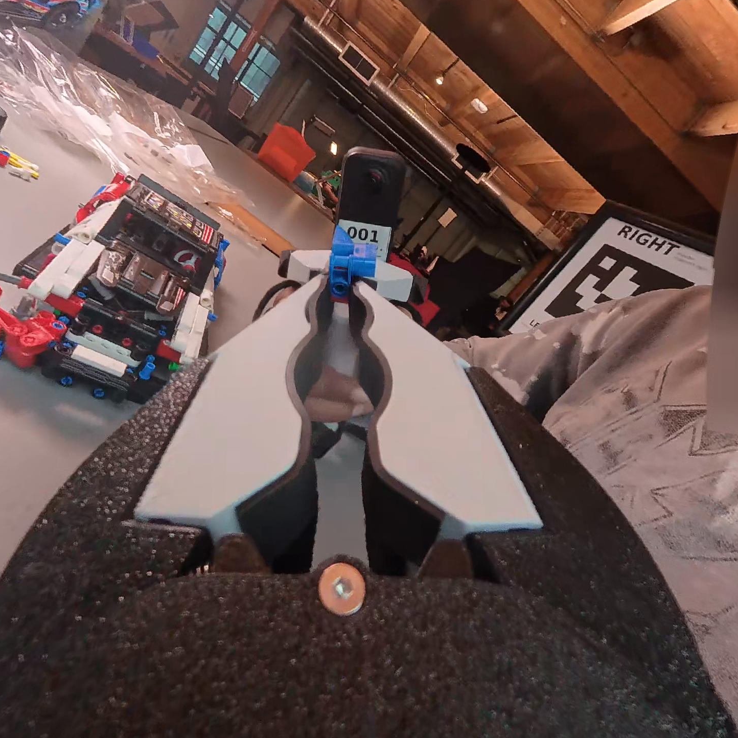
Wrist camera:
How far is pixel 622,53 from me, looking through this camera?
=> around 3372 mm
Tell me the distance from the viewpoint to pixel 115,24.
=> around 2520 mm
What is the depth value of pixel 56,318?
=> around 211 mm
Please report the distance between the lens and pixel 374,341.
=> around 103 mm
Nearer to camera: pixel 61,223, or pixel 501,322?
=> pixel 61,223
